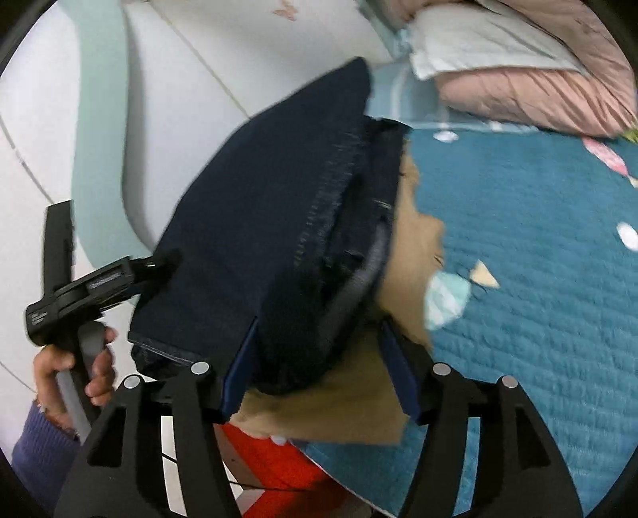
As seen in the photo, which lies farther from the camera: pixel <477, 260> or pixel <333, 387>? Pixel <477, 260>.
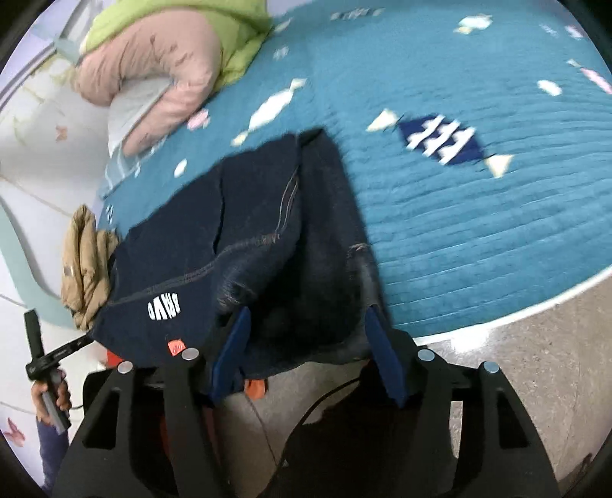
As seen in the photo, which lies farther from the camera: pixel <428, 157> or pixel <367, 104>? Pixel <367, 104>.
